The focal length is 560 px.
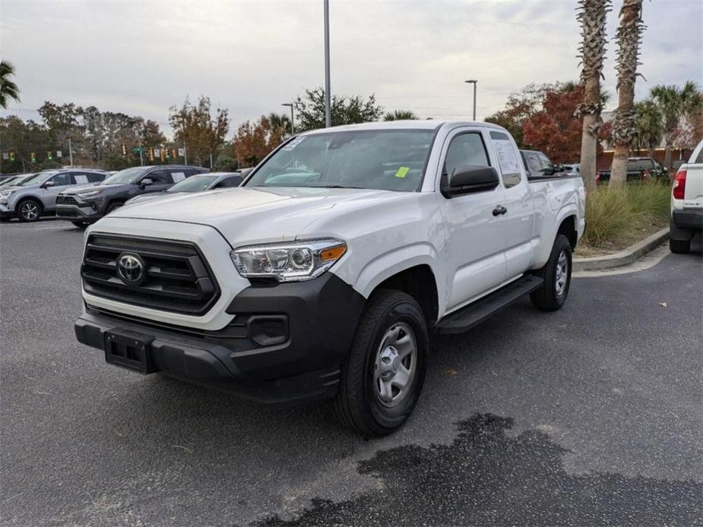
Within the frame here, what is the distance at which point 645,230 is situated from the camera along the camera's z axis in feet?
36.9

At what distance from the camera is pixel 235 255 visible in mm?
2725

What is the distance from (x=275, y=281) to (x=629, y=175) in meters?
27.0

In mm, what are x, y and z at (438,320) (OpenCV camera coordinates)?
(583, 386, 3748)

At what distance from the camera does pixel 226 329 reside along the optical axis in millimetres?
2717

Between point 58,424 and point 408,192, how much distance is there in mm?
2620

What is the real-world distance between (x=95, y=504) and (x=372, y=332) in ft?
5.17

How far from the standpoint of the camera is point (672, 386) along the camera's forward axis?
13.2ft

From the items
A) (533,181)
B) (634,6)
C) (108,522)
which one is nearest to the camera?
(108,522)

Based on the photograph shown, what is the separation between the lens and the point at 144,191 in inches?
561

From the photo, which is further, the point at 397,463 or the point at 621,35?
the point at 621,35

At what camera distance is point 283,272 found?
2703 mm

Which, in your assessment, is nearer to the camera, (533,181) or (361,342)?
(361,342)

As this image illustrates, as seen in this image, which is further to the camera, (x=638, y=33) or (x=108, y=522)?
(x=638, y=33)

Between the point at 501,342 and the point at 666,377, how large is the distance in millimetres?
1304

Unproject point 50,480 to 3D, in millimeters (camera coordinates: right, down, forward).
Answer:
(-1536, 1108, 2842)

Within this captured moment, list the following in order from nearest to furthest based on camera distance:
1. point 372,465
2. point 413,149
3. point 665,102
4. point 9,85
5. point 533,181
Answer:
point 372,465 < point 413,149 < point 533,181 < point 9,85 < point 665,102

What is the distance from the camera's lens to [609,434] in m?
3.30

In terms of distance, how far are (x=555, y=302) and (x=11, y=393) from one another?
4924 millimetres

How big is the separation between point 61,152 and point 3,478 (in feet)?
249

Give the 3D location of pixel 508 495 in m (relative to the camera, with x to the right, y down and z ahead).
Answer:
(0.77, 1.13, 2.71)

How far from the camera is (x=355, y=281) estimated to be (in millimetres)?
2859

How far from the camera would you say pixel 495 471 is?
2.93 metres
